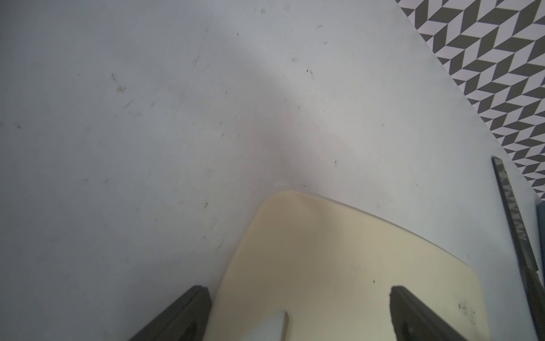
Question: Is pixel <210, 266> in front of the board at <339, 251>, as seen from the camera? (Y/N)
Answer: Y

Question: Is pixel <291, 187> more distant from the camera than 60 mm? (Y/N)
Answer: Y

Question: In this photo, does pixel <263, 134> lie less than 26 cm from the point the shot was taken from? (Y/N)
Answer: Y

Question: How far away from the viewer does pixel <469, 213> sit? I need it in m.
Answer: 0.271 m

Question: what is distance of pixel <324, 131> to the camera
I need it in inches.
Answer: 6.6 in

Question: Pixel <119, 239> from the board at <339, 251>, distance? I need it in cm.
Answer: 13.2 cm

